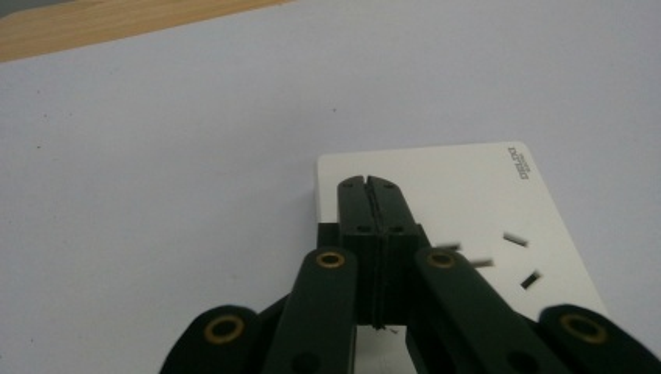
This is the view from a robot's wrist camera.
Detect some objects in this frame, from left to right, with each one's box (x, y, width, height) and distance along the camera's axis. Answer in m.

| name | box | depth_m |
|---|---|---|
| small black metal piece | [262, 248, 97, 126] | 0.063 |
| small black metal piece | [408, 248, 163, 126] | 0.070 |
| small black metal piece | [538, 305, 123, 69] | 0.063 |

